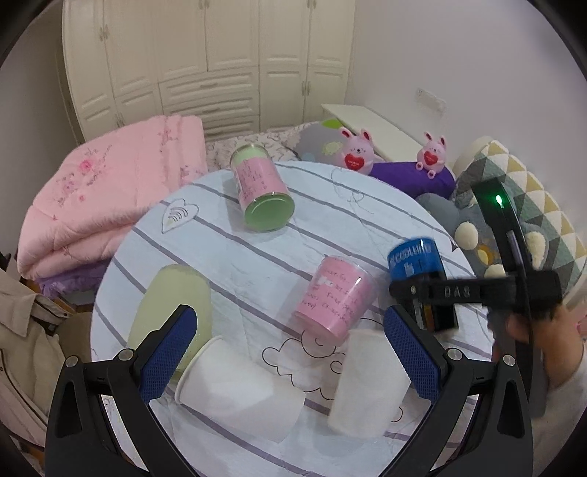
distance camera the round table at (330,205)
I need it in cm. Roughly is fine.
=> 34 cm
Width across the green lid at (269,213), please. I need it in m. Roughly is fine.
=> 0.06 m
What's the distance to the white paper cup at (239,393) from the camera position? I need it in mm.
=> 130 mm
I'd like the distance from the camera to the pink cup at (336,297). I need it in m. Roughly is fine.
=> 0.19 m
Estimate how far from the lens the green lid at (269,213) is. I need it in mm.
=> 283 mm
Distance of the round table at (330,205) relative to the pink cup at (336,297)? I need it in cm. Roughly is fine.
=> 19 cm
